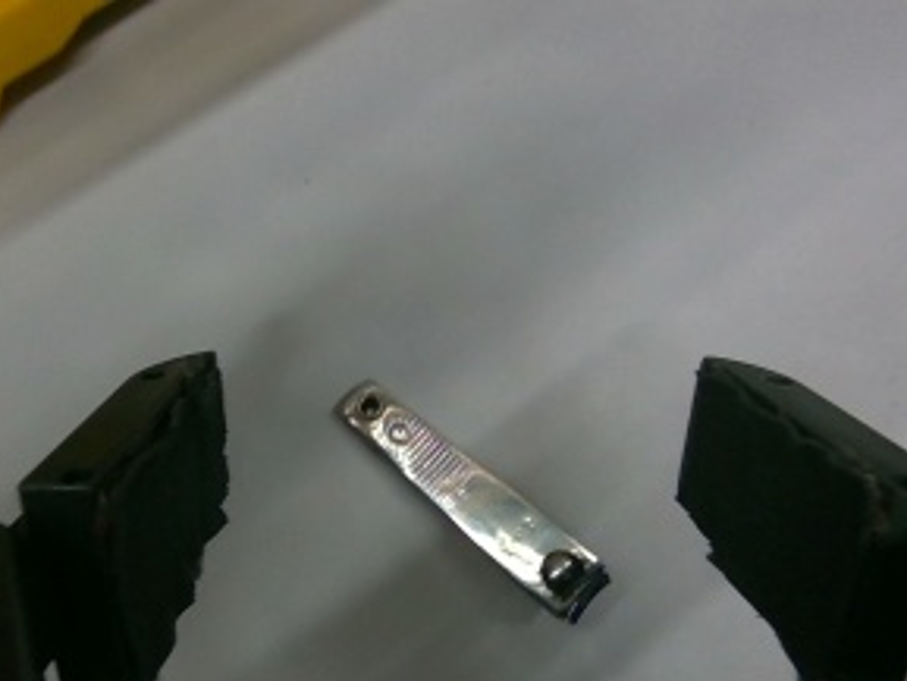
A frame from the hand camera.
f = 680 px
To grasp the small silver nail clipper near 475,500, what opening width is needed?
1 centimeter.
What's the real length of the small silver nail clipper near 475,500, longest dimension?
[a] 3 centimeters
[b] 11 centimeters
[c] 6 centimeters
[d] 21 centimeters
c
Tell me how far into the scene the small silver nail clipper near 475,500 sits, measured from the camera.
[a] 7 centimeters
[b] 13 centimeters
b
